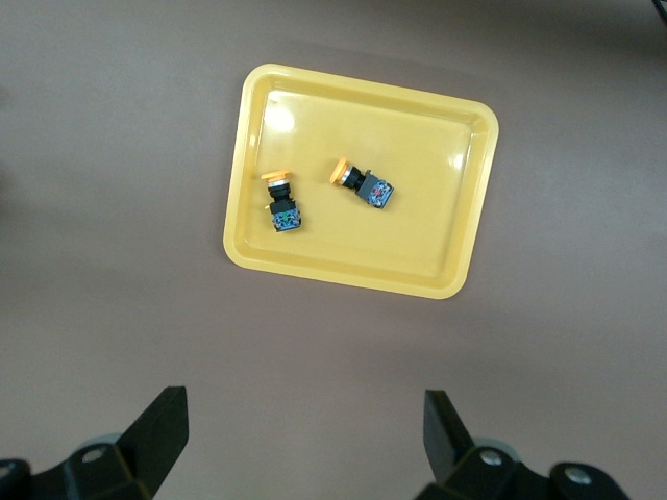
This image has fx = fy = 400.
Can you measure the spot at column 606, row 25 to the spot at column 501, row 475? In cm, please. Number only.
63.9
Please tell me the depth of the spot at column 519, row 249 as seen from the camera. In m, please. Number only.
0.573
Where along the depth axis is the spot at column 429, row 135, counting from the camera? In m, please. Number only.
0.549
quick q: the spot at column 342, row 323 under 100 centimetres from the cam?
Yes.
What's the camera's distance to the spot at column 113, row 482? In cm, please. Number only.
9.5
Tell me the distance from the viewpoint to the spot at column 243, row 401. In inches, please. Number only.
23.7
